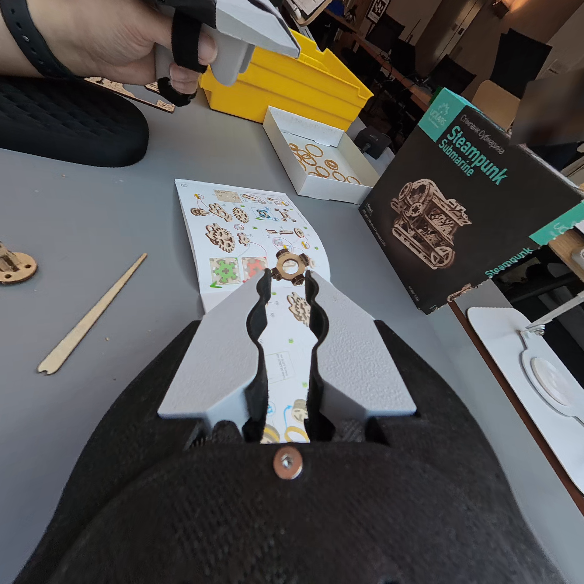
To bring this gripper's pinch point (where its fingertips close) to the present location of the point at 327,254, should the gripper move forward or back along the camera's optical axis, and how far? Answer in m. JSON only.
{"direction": "forward", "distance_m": 0.153}

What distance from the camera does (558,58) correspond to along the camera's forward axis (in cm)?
331.6

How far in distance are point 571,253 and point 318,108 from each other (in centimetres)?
42.2

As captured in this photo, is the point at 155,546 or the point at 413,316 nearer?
the point at 155,546

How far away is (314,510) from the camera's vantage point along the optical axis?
0.044 m

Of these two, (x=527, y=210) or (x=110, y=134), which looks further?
(x=110, y=134)

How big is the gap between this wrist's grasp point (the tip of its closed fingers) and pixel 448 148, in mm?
257

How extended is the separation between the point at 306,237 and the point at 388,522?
0.847 ft

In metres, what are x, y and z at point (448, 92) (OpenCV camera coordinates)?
(0.171, -0.219, 0.269)

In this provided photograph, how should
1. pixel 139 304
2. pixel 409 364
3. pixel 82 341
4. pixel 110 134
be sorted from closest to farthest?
pixel 409 364 → pixel 82 341 → pixel 139 304 → pixel 110 134

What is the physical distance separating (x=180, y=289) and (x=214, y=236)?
59mm

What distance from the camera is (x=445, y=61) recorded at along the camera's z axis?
2616 millimetres

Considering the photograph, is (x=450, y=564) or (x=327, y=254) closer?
(x=450, y=564)

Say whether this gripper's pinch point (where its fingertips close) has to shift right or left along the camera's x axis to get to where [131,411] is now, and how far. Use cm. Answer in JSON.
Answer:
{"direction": "left", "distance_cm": 4.0}

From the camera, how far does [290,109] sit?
0.429 m

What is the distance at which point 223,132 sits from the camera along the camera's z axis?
14.61 inches

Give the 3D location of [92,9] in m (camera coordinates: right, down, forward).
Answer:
(-0.152, -0.215, 0.186)

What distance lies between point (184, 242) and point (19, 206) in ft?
0.389

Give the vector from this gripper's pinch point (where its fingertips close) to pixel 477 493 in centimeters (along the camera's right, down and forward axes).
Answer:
(3.9, 5.3, -10.4)

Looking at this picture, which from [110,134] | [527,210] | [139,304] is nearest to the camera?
[139,304]

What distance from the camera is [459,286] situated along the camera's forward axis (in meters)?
0.269

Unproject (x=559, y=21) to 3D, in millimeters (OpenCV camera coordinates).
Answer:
(4293, -4347, 3932)

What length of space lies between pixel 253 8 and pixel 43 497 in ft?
1.066

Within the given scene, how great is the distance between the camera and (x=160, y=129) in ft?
1.023

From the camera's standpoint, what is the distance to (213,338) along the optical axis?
0.281ft

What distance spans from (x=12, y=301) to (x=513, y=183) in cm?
39.8

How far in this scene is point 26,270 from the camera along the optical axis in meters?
0.162
